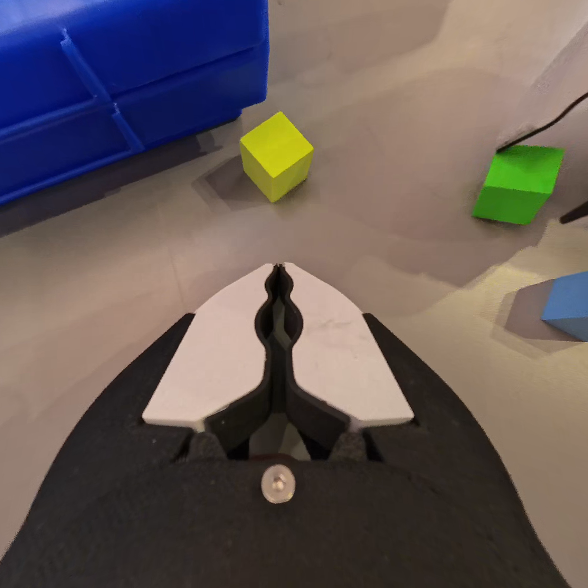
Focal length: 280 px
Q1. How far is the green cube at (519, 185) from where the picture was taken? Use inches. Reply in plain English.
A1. Roughly 5 inches.

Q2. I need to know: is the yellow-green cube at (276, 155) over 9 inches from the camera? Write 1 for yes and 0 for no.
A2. 0

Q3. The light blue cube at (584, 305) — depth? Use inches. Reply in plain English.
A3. Somewhere near 5 inches.

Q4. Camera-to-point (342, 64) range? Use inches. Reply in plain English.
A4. I'd estimate 7 inches.

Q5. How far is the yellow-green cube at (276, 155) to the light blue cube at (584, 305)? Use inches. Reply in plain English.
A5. Looks like 6 inches.

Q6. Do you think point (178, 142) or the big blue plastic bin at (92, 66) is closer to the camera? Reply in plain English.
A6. The big blue plastic bin at (92, 66) is closer.

